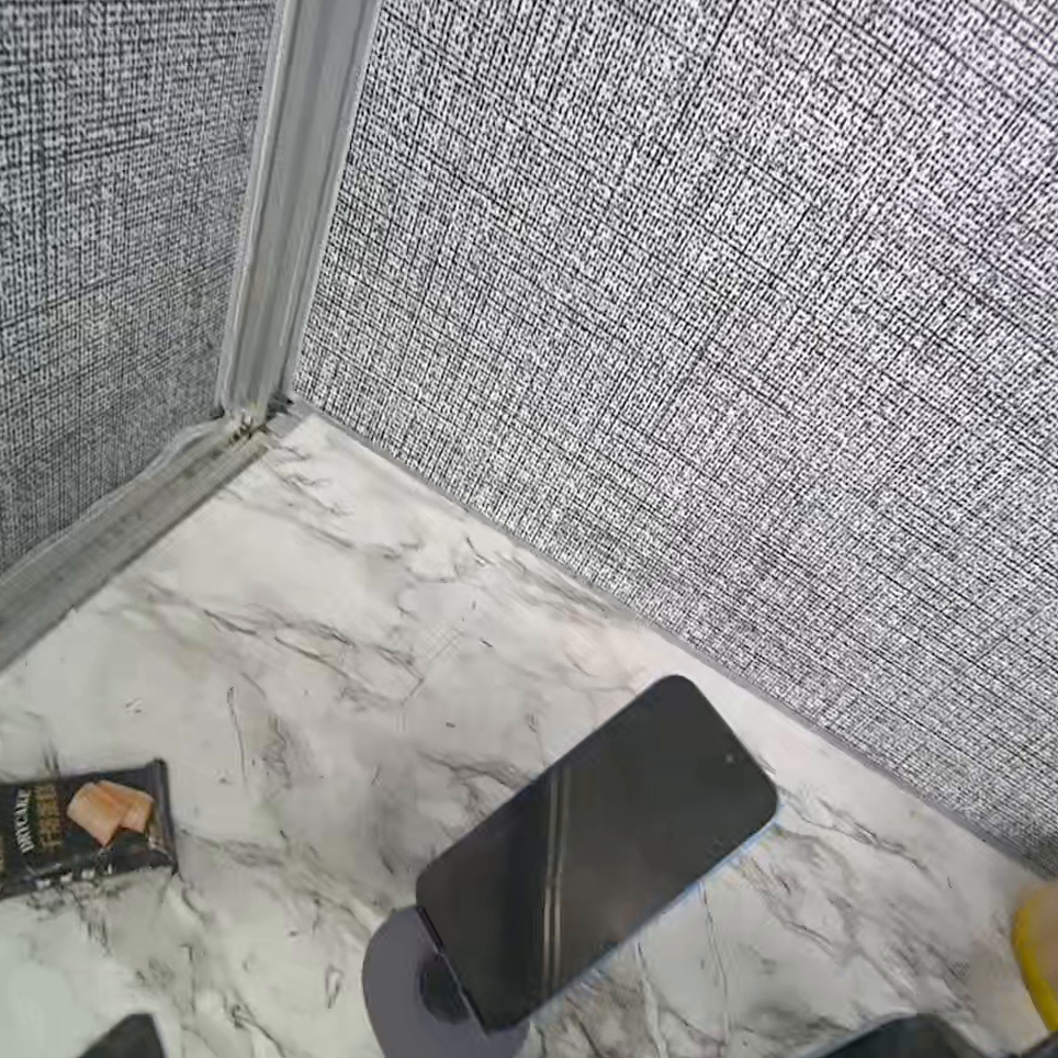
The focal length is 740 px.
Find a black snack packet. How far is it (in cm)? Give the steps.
Location: (89, 825)
Opposite edges: (55, 778), (69, 881)
Apparent span = sqrt((69 - 55)^2 + (881 - 778)^2) = 104 px
Actual span: about 4.2 cm
Depth = focal length * actual span / apparent span = 740 * 4.2 / 104 = 29.9 cm
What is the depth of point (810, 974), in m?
0.447
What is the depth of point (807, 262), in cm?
45.8
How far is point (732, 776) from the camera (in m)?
0.290
